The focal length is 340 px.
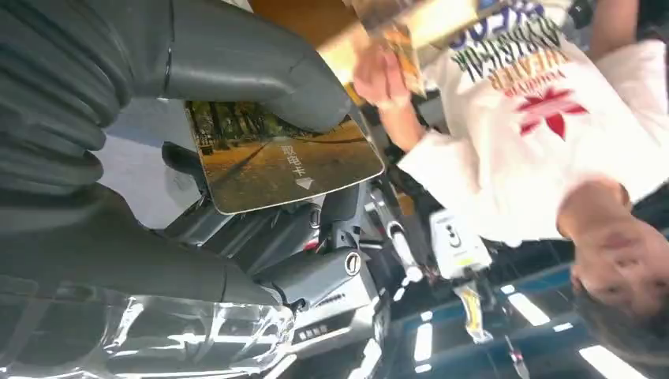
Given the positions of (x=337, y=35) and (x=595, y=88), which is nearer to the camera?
(x=337, y=35)

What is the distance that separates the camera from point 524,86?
71.0 cm

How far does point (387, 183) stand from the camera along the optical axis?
2452mm

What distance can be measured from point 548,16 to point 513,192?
0.381 meters

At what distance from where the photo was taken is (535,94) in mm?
695

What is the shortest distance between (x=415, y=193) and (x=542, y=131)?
1.792 m

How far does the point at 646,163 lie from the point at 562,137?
14.8 centimetres

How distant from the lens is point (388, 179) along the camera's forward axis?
2435 millimetres

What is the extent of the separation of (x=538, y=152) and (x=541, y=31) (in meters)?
0.265

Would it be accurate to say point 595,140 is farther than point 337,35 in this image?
Yes

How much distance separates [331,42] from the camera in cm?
20.9

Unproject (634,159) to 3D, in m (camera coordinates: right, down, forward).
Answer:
(0.554, -0.061, 0.625)

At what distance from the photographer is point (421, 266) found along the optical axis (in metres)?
2.186

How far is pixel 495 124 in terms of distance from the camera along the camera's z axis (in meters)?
0.722

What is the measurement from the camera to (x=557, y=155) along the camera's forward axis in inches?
25.86

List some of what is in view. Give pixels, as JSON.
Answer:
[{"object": "card", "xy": [285, 162]}]

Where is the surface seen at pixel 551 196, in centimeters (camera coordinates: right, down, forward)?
(42.3, 0.8, 66.1)
